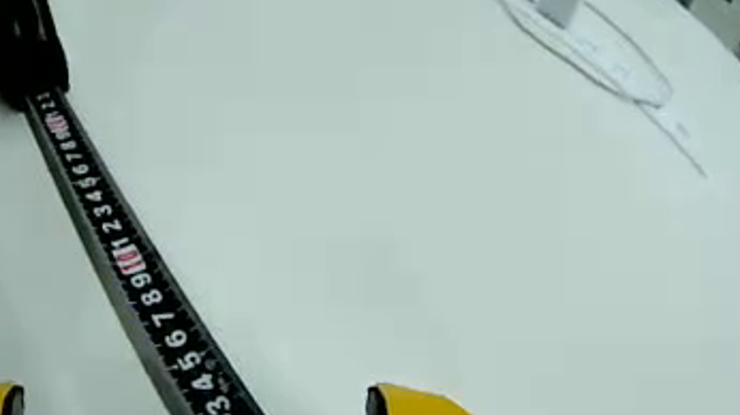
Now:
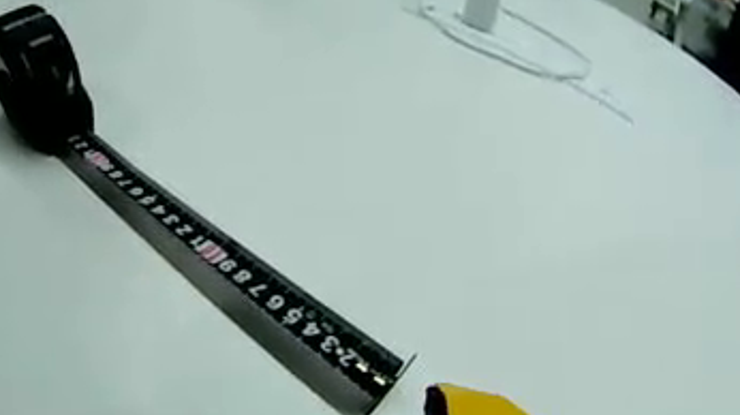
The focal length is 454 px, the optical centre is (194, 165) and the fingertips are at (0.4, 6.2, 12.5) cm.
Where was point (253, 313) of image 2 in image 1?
[147, 348]
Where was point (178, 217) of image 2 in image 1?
[112, 208]
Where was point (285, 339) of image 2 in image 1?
[171, 388]
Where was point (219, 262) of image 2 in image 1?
[133, 274]
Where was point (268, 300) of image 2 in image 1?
[169, 334]
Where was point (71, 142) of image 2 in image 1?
[39, 100]
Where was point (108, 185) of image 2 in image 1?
[55, 157]
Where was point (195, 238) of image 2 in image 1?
[119, 239]
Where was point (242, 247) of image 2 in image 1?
[162, 260]
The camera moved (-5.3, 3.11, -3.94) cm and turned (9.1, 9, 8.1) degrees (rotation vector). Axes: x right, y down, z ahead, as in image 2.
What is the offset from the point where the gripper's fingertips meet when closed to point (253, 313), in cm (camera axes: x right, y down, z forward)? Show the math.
Match in image 1: (147, 348)
Lens distortion: small
Corrected for the turn = (147, 348) rotated by (-9.1, -9, -8.1) degrees = (101, 455)
Shift in x = 101 − 253 = -152 px
Pixels from centre = 101 − 194 = -93 px
Depth = (focal length × move right − pixels from centre × move ahead) ÷ shift = (454 × (-5.3) − (-93) × (-3.94)) ÷ (-152) = (-2406.2 − 366.42) ÷ (-152) = -2772.62 ÷ (-152) = 18.2 cm
Right of the camera ≈ 2.5 cm
Down from the camera ≈ 6.2 cm
From the fingertips = (right, down, depth) − fingertips = (2.5, 6.2, 18.2) − (0.4, 6.2, 12.5) = (2.1, 0.0, 5.7) cm
If I closed now, would that point be between the fingertips? no
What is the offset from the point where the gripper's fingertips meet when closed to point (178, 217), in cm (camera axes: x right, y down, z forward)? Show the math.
Match in image 1: (112, 208)
Lens distortion: small
Corrected for the turn = (112, 208) rotated by (-9.1, -9, -8.1) degrees = (45, 303)
Shift in x = 45 − 178 = -133 px
Pixels from centre = 45 − 194 = -149 px
Depth = (focal length × move right − pixels from centre × move ahead) ÷ shift = (454 × (-5.3) − (-149) × (-3.94)) ÷ (-133) = (-2406.2 − 587.06) ÷ (-133) = -2993.26 ÷ (-133) = 22.5 cm
Right of the camera = (x − centre x) × depth ÷ focal length = (178 − 194) × 22.5 ÷ 454 = -0.8 cm
Down from the camera = (y − centre y) × depth ÷ focal length = (217 − 165) × 22.5 ÷ 454 = 2.6 cm
From the fingertips = (right, down, depth) − fingertips = (-0.8, 2.6, 22.5) − (0.4, 6.2, 12.5) = (-1.2, -3.6, 10.0) cm
If I closed now, would that point be between the fingertips? no
